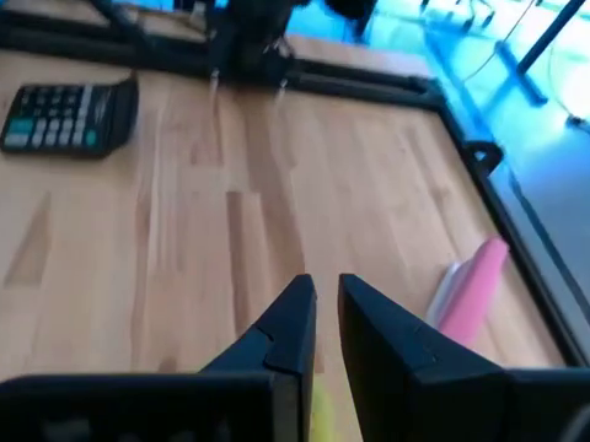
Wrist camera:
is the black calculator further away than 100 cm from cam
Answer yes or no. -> No
